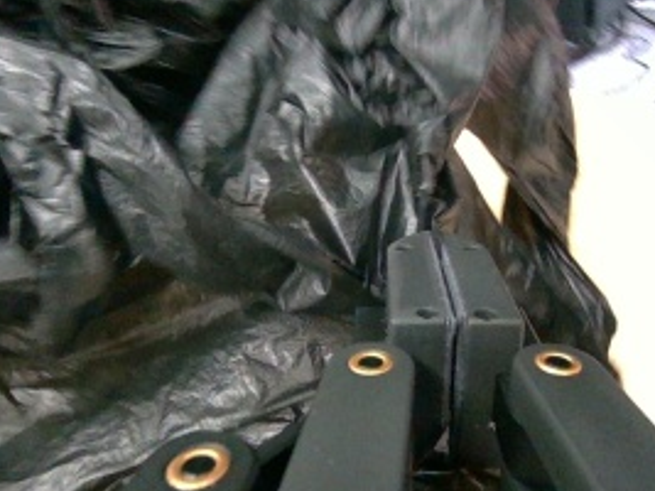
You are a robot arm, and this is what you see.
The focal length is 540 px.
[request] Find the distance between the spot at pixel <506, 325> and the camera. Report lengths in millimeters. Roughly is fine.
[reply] Approx. 78 millimetres
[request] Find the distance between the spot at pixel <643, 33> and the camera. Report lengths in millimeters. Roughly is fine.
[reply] Approx. 1609 millimetres
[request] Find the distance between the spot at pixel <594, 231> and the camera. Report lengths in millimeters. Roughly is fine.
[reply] Approx. 414 millimetres
